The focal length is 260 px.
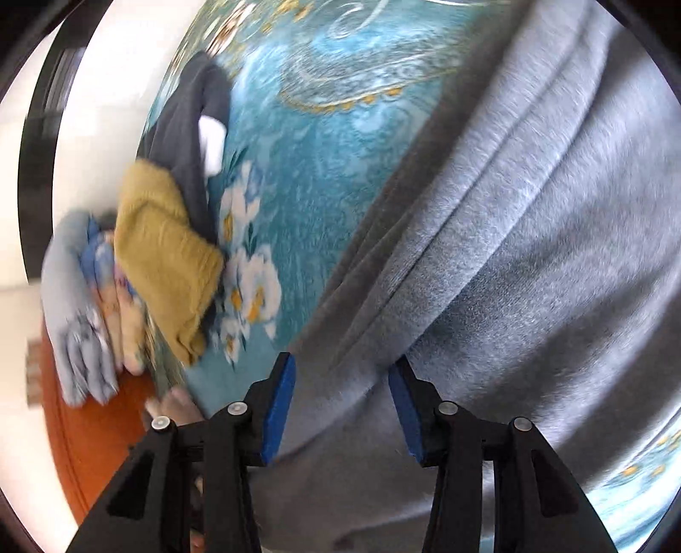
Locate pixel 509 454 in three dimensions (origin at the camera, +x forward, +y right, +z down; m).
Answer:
(0.054, 0.051, 0.048)

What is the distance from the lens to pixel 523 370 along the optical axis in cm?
8.8

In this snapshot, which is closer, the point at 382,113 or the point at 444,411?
the point at 444,411

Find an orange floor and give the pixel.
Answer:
[102, 426]

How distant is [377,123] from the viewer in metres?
0.12

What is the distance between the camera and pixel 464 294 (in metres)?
0.10

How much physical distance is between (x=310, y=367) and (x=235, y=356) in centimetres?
15.0

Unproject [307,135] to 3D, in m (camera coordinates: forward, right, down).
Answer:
(0.153, -0.021, -0.106)

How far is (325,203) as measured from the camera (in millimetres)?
151

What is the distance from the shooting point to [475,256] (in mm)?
84

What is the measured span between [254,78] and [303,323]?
252mm

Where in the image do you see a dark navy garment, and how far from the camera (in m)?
[192, 127], 0.207 m

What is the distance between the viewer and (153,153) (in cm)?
26.0

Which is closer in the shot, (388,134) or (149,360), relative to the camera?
(388,134)

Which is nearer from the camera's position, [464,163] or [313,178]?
[464,163]

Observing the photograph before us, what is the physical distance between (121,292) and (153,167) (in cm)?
67.0

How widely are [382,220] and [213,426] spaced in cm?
11.0

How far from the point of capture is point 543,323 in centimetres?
8.2

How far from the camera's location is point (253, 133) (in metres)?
0.20
